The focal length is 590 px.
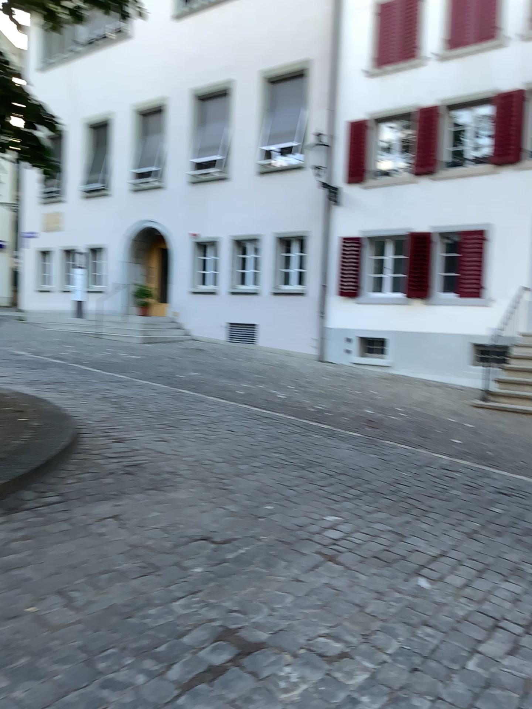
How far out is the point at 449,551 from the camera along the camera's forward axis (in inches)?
144

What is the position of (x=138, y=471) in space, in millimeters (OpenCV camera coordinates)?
(-957, 940, 4484)

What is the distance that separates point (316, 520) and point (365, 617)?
4.19 ft

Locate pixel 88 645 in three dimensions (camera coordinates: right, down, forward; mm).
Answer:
(-664, 1125, 2230)

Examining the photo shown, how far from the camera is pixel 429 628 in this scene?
8.69 ft

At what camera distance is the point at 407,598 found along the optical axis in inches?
115

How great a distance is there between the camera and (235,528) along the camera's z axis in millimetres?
3607

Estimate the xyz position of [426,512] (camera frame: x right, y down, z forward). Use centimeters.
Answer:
(121, 124, 443)

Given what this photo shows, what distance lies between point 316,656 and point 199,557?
0.99m

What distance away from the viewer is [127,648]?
7.36 ft

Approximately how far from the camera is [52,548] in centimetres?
302

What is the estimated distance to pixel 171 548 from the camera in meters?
3.20

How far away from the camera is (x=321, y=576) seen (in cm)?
309

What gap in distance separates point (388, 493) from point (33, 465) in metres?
2.73

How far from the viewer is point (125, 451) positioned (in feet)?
16.2
